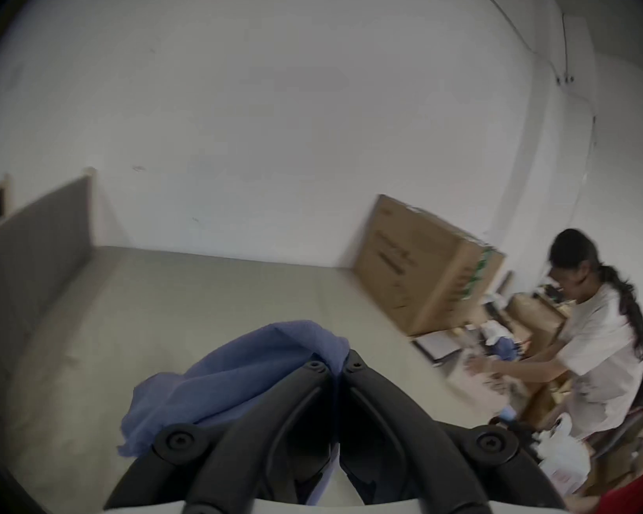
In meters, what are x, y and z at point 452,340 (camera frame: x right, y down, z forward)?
(0.657, 0.431, 0.954)

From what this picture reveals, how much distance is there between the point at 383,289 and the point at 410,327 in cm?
26.3

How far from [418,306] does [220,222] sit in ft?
3.219

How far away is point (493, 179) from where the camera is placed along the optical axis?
1.493m

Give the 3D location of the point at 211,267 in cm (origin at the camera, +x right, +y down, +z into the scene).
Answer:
(-51.0, 4.8, 96.1)

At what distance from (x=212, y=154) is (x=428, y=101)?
1206 millimetres

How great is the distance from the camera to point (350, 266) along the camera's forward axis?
1398 millimetres

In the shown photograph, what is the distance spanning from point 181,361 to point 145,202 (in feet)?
2.480

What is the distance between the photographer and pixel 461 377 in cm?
70.6

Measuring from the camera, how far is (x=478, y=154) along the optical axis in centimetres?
130.5

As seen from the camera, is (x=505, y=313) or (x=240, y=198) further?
(x=505, y=313)

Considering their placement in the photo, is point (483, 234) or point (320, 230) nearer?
point (320, 230)

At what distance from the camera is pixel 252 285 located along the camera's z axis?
94.3cm

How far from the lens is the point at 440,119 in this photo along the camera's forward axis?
3.542ft

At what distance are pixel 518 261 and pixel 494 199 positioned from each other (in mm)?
1220

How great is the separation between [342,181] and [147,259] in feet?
3.390

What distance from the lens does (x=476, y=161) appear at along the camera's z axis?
1330 mm

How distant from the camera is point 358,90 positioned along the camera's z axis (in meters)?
0.887

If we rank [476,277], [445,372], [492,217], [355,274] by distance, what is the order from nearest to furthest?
[445,372] → [476,277] → [355,274] → [492,217]

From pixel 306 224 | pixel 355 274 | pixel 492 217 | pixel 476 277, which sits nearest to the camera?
pixel 476 277

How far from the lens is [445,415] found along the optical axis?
54.2 cm

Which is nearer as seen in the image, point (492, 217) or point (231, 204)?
point (231, 204)

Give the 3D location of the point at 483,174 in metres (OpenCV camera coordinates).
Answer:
(1.302, -0.679, 1.414)
